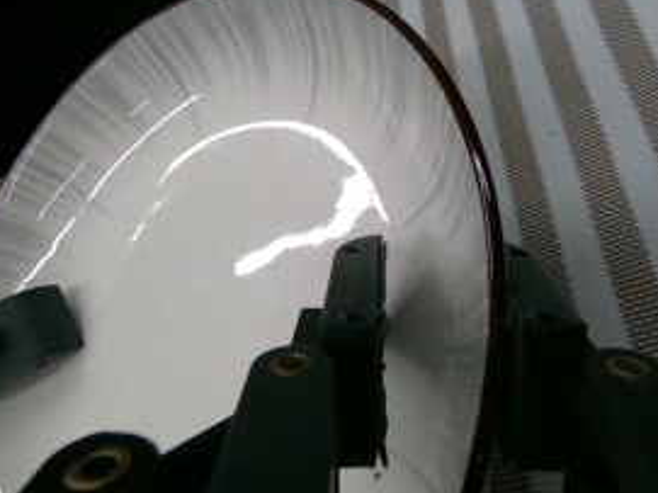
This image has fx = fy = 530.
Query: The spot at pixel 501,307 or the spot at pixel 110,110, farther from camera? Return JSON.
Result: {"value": "spot at pixel 110,110"}
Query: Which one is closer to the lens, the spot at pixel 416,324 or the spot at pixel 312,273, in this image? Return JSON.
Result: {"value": "spot at pixel 416,324"}
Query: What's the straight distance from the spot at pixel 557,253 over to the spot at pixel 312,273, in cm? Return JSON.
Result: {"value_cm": 7.8}
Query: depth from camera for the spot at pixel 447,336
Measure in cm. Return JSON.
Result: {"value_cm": 9.0}
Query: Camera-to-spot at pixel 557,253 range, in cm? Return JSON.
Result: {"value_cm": 15.7}
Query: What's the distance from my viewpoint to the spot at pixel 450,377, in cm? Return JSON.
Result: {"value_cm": 8.8}
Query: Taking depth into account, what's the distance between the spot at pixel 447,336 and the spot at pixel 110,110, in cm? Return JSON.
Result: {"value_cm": 14.3}
